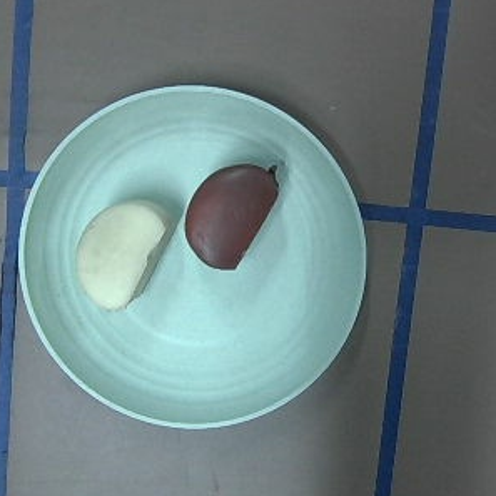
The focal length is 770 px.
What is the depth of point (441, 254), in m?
0.473
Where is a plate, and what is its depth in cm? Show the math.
Position in the image: (211, 348)
Opposite edges: (19, 256), (364, 256)
Span in the image = 364 − 19 = 345 px
Physical span ≈ 19.9 cm
Depth = focal length × physical span / span in the image = 770 × 19.9 / 345 = 44.4 cm
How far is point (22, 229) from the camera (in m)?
0.441
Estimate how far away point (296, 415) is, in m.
0.485
